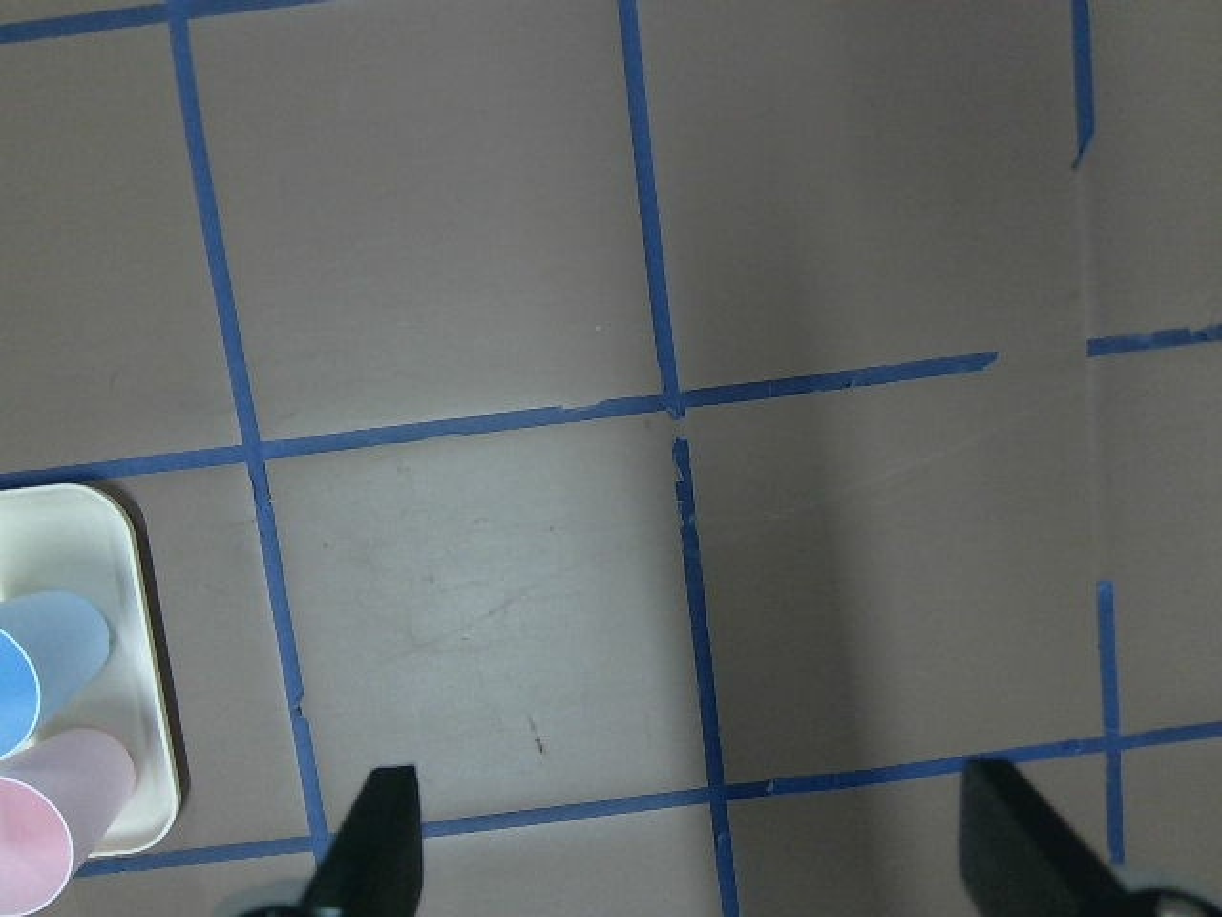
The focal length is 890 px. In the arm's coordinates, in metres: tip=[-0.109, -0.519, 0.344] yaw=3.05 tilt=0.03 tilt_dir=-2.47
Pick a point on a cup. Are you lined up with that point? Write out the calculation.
Cup: pixel (65, 788)
Going straight down, the gripper lands at: (628, 507)
Gap right in the image ≈ -0.301 m
Gap up in the image ≈ -0.135 m
Image right, in the arm's axes = (cos(yaw), sin(yaw)) = (cos(3.05), sin(3.05)) = (-0.996, 0.091)
Image up, in the arm's axes = (-sin(yaw), cos(yaw)) = (-0.091, -0.996)
Move = gap right · image right + gap up · image up = -0.301 · (-0.996, 0.091) + (-0.135) · (-0.091, -0.996) = (0.312, 0.107) m
Target = tip + move = (-0.109, -0.519) + (0.312, 0.107) = (0.203, -0.412) m
Distance to move = √(0.312² + 0.107²) = 0.330 m
Lined up (within 0.02 m)? 0.330 ≥ 0.02, so no
